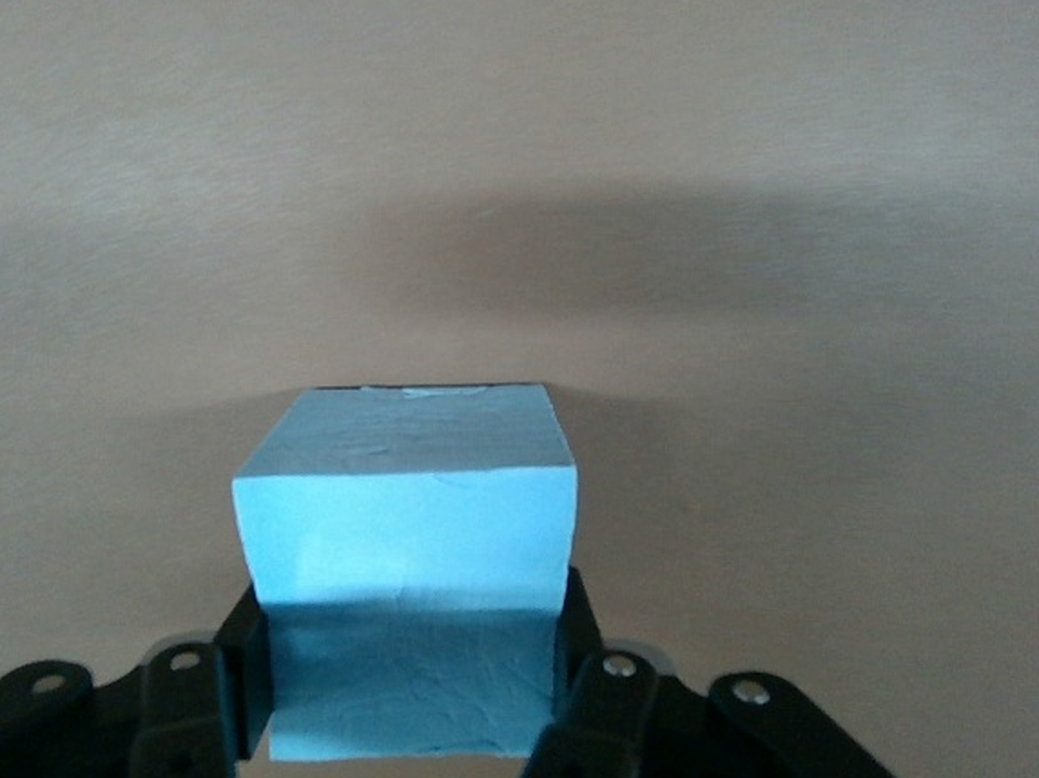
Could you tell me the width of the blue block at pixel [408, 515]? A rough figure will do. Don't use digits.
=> Six centimetres
